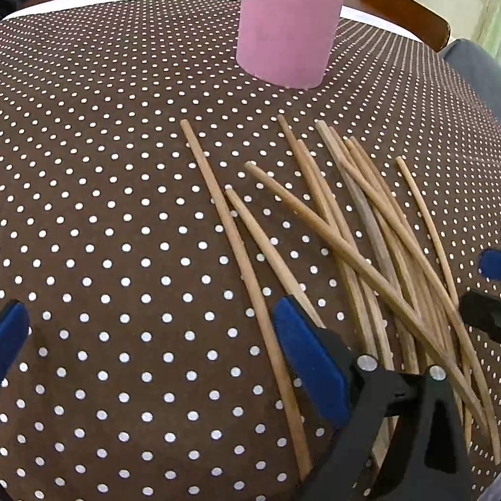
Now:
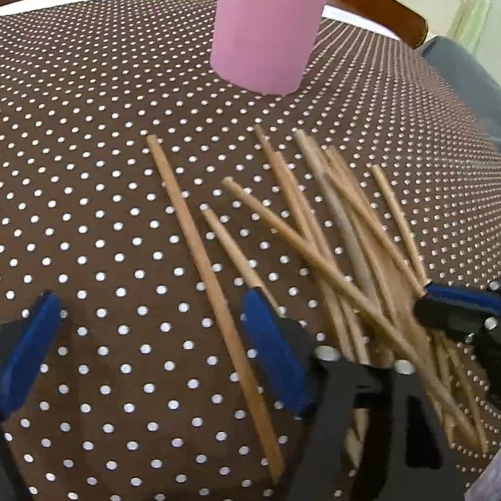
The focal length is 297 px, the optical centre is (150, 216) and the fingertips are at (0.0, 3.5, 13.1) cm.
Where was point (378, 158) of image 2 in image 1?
[398, 151]
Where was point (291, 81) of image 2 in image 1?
[313, 77]
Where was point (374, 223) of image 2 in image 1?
[394, 210]
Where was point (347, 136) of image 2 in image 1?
[368, 129]
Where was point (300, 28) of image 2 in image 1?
[319, 24]
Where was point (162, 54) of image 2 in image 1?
[190, 50]
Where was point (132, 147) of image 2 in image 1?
[160, 133]
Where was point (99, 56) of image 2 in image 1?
[129, 51]
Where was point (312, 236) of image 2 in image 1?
[333, 219]
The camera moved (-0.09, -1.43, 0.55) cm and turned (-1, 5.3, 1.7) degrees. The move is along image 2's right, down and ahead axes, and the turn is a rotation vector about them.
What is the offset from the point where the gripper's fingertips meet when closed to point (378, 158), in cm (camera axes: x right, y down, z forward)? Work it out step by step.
Same point in image 1: (398, 151)
Lens distortion: too large to triangulate
Estimated depth ≈ 17.0 cm
Right of the camera ≈ 17.0 cm
Down from the camera ≈ -4.3 cm
From the fingertips = (right, down, depth) − fingertips = (17.0, -4.3, 17.0) − (0.0, 3.5, 13.1) = (17.0, -7.8, 3.9) cm
Between the fingers? no
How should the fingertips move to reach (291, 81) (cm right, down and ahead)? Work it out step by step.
Same point in image 1: (313, 77)
Lens distortion: too large to triangulate
Estimated depth ≈ 18.8 cm
Right of the camera ≈ 10.5 cm
Down from the camera ≈ -10.1 cm
From the fingertips = (right, down, depth) − fingertips = (10.5, -10.1, 18.8) − (0.0, 3.5, 13.1) = (10.5, -13.6, 5.7) cm
Between the fingers? no
